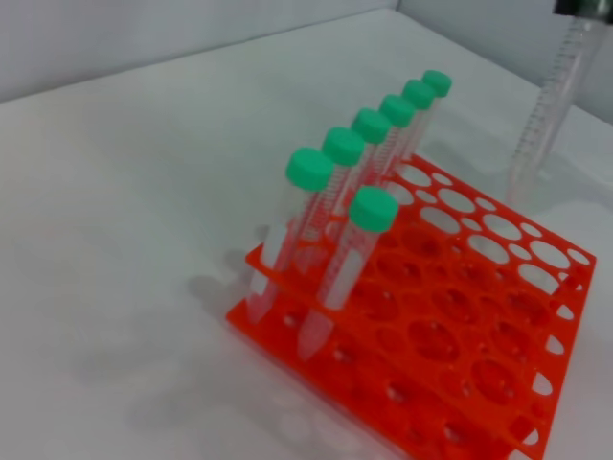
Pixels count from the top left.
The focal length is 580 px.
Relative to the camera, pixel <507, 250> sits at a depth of 40 centimetres.
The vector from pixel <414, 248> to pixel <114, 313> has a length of 19 centimetres.
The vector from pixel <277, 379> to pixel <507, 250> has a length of 19 centimetres.
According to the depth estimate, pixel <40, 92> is 45 centimetres from the camera.
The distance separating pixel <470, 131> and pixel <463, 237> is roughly 30 centimetres.
